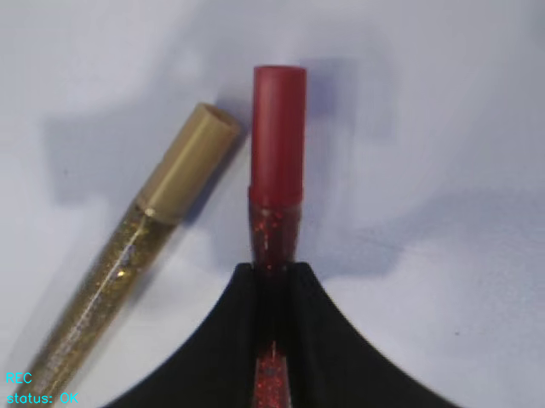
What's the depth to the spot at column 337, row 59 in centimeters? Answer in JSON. {"estimate_cm": 10.6}
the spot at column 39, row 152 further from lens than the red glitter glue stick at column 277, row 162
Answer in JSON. {"estimate": true}
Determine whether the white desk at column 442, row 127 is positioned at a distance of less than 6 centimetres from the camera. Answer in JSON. {"estimate": false}
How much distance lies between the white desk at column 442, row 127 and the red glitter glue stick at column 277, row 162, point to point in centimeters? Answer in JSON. {"estimate_cm": 4.7}
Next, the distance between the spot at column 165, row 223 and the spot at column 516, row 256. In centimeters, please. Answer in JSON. {"estimate_cm": 10.1}
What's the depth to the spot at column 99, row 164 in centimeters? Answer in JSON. {"estimate_cm": 12.1}
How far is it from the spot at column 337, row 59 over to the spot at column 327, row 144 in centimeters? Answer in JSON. {"estimate_cm": 2.2}
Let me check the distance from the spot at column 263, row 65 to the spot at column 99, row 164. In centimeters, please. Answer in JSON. {"estimate_cm": 5.5}
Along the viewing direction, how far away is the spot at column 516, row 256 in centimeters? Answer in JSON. {"estimate_cm": 12.3}
